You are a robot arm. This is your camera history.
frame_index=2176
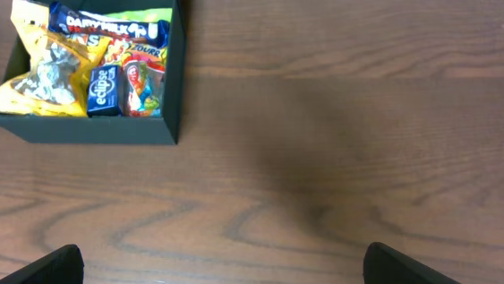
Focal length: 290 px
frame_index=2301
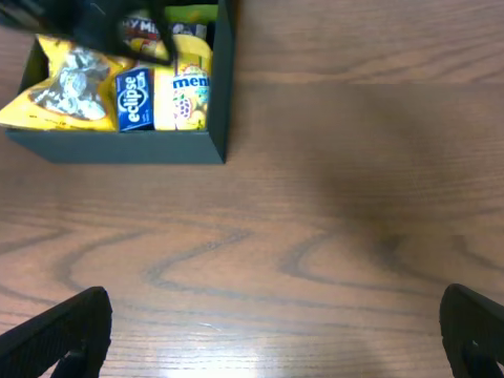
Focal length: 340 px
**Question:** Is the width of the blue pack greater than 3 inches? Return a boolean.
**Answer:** False

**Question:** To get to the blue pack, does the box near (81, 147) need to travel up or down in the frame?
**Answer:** Up.

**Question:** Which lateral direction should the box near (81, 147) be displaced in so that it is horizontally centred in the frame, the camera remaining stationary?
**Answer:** Right.

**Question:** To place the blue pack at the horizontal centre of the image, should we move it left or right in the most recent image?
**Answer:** Right.

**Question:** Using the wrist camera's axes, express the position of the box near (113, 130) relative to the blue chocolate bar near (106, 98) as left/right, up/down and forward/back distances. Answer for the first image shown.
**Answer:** Right 0.3 inches / down 1.5 inches / forward 0.1 inches.

